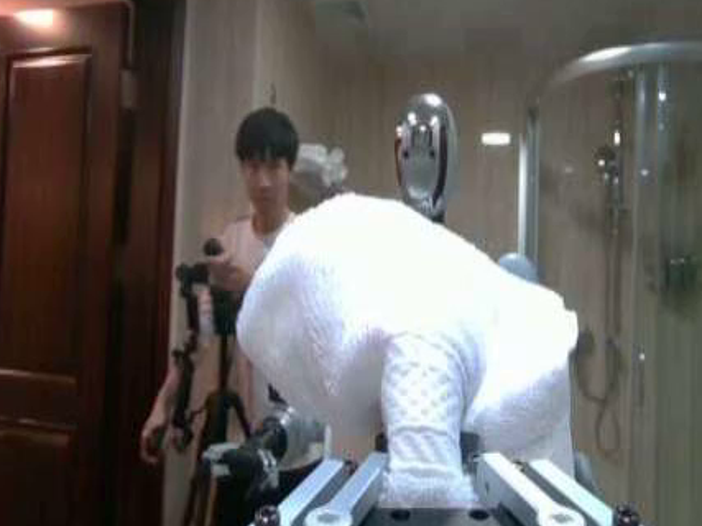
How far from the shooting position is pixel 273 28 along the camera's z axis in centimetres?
217.8

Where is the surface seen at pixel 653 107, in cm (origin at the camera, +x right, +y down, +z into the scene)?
(120.8, -46.6, 199.8)

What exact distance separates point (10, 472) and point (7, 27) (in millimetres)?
1245

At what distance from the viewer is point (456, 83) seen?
275.4 centimetres

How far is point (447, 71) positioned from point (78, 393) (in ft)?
6.593

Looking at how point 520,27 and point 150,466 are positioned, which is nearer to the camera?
point 150,466

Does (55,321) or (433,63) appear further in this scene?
(433,63)

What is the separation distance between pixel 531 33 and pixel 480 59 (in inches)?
11.24

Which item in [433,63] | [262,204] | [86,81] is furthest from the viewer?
[433,63]

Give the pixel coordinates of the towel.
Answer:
(395,341)

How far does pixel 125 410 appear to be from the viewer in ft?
6.365

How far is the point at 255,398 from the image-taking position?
1.610 meters

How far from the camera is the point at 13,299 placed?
2054 millimetres

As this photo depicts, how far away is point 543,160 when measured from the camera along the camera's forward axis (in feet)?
7.447

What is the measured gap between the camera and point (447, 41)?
265.4 centimetres

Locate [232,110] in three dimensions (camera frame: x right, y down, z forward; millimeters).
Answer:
(-428, -427, 2035)

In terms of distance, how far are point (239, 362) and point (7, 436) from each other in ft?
3.276

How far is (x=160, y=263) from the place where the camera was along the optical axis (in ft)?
6.392
